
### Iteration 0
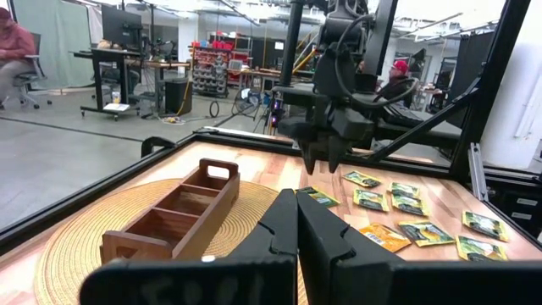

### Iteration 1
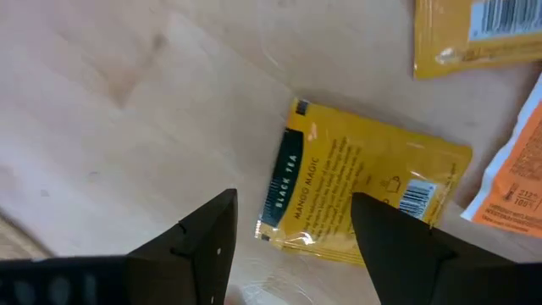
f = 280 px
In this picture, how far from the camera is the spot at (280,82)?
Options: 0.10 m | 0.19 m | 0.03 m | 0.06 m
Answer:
0.10 m
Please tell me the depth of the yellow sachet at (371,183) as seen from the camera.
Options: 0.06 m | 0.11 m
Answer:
0.11 m
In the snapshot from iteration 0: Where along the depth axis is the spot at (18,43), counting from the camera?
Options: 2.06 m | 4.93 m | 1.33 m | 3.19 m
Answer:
3.19 m
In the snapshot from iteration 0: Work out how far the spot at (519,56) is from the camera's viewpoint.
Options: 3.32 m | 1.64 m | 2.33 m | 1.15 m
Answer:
3.32 m
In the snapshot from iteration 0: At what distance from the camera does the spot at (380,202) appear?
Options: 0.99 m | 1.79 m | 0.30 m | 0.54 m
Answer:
0.54 m
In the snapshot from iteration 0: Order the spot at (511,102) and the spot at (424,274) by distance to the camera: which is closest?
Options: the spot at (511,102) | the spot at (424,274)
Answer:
the spot at (424,274)
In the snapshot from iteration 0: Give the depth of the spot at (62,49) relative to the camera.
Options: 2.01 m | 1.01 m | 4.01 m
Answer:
4.01 m
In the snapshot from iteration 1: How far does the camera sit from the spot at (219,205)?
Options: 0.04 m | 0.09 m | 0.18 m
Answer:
0.09 m
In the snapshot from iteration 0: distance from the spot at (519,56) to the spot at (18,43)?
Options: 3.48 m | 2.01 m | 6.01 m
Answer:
6.01 m
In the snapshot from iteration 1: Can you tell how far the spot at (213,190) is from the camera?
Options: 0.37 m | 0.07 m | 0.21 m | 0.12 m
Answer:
0.12 m
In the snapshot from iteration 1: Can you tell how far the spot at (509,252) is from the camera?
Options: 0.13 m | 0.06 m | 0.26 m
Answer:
0.13 m
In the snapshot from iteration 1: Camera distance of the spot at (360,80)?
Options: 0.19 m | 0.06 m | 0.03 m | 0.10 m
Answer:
0.10 m
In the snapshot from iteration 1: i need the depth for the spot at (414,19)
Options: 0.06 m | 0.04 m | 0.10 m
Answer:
0.10 m
